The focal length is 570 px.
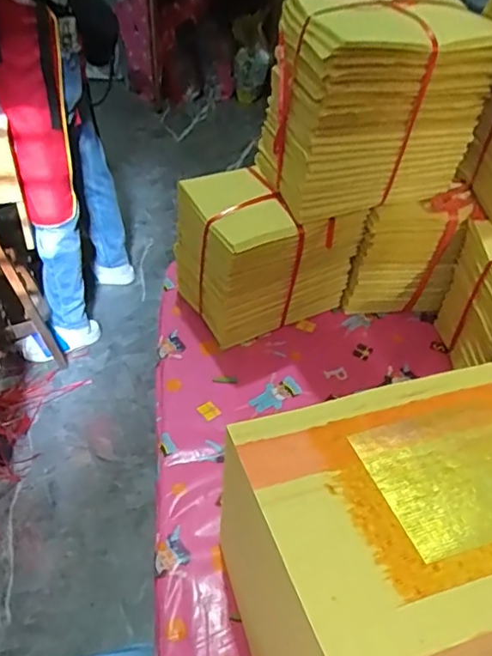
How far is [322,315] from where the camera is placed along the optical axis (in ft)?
2.237

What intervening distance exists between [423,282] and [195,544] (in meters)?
0.388

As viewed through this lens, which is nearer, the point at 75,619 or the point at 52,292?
the point at 75,619

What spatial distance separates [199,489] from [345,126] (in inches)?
13.43

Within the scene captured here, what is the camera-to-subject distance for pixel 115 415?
149.5cm

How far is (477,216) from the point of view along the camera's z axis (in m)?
0.605

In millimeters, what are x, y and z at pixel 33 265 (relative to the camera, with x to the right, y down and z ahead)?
(-738, -215, 1978)

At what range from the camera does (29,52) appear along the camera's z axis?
1.295m

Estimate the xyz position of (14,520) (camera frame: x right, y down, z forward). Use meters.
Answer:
(-0.537, 0.446, 1.261)

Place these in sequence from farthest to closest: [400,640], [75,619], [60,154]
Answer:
[60,154]
[75,619]
[400,640]

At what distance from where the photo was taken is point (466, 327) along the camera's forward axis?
1.984ft

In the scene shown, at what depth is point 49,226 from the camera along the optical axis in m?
1.493

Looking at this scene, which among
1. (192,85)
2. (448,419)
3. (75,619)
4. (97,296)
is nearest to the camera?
(448,419)

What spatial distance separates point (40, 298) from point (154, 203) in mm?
642

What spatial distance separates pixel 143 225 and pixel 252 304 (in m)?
1.642

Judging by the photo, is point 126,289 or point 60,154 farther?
point 126,289

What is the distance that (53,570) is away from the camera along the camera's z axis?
116.2cm

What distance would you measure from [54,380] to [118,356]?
0.191 metres

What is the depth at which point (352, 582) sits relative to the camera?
0.292m

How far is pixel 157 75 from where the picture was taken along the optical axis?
2.624 m

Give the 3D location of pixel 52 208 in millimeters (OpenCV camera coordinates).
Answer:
(-489, -301, 1454)

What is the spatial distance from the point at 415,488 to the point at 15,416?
136.0 cm

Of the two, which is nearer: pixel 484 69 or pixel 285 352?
pixel 484 69
